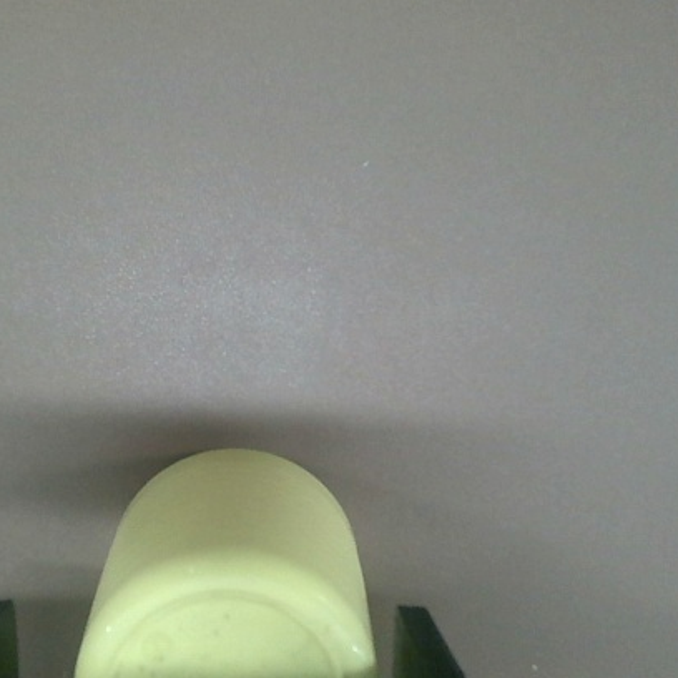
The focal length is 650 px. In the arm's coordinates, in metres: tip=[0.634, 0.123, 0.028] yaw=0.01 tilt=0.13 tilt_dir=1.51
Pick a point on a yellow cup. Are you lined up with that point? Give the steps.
Yellow cup: at (225, 625)
Spot straight below the gripper: (211, 622)
Error right in the image ≈ 0.005 m
Error up in the image ≈ 0.017 m
Image right, in the arm's axes = (cos(yaw), sin(yaw)) = (cos(0.01), sin(0.01)) = (1.000, 0.010)
Image up, in the arm's axes = (-sin(yaw), cos(yaw)) = (-0.010, 1.000)
Move = error right × image right + error up × image up = 0.005 × (1.000, 0.010) + 0.017 × (-0.010, 1.000) = (0.005, 0.017) m
Target = tip + move = (0.634, 0.123) + (0.005, 0.017) = (0.639, 0.140) m
Distance to move = √(0.005² + 0.017²) = 0.018 m
Lined up (within 0.02 m)? 0.018 < 0.02, so yes
